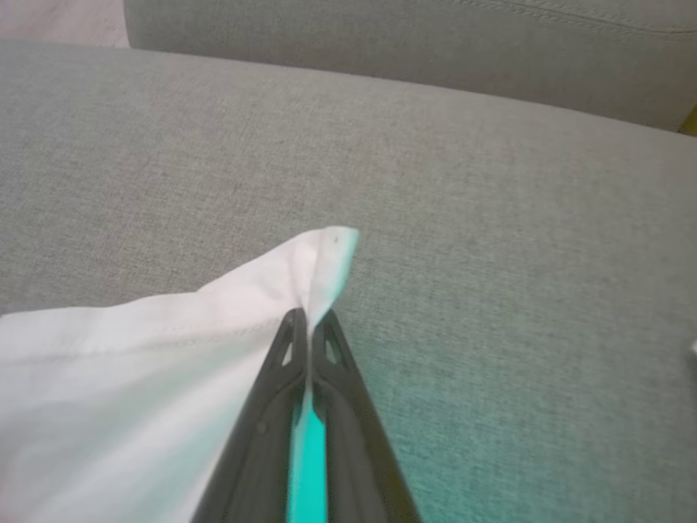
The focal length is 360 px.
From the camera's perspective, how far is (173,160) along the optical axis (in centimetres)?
16.4

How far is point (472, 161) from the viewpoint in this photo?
18.0 centimetres

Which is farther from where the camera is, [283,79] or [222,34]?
[222,34]

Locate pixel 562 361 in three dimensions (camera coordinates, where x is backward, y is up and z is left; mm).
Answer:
(-131, -35, -75)

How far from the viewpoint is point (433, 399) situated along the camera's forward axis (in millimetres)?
119

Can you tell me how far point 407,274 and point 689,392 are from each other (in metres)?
0.105

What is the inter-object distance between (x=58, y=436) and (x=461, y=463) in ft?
0.412

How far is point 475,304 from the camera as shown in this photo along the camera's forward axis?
13.8cm

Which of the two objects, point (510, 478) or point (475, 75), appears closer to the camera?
point (510, 478)

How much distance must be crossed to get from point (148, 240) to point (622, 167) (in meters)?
0.222

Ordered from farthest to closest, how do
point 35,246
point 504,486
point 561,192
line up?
1. point 561,192
2. point 35,246
3. point 504,486

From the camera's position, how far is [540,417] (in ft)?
0.394

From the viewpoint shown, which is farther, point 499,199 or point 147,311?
point 499,199

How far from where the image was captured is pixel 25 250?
0.133 meters

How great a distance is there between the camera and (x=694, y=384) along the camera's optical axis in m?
0.132

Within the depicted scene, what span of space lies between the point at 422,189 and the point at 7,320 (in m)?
0.175

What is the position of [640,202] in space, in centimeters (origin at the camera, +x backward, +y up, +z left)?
(-17.6, 2.6, -13.1)

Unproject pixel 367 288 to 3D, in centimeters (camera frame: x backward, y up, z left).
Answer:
(-13.7, -1.0, -0.7)

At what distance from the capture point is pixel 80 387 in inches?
4.03

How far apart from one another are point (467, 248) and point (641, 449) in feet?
0.288

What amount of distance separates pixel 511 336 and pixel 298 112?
0.146m

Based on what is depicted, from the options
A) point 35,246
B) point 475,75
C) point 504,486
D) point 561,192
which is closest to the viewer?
point 504,486

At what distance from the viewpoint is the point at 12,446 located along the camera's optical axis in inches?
3.63
